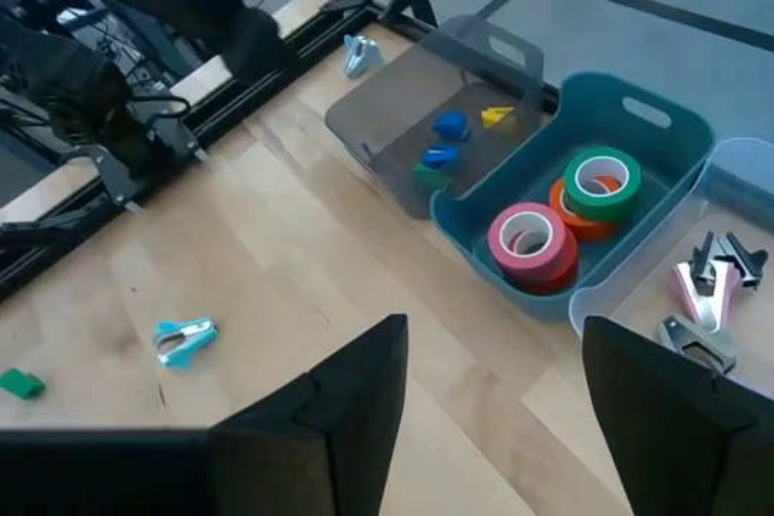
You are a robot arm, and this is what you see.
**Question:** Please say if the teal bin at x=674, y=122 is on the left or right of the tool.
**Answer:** Right

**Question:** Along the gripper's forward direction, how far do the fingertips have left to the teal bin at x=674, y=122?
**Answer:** 29.3 centimetres

